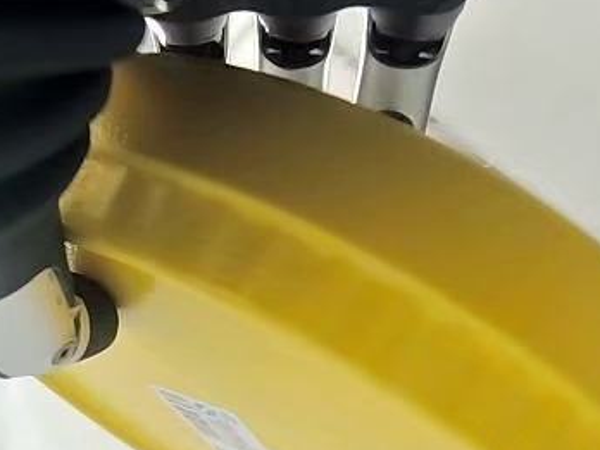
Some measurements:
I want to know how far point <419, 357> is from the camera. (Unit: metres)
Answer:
0.091 m
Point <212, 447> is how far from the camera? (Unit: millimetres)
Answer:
189 mm
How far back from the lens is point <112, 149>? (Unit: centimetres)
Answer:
9.5 cm
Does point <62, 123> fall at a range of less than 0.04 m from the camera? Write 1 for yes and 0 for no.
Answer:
0
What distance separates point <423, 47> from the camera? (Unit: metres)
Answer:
0.123 m
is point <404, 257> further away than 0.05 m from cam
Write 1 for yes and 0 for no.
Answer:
1
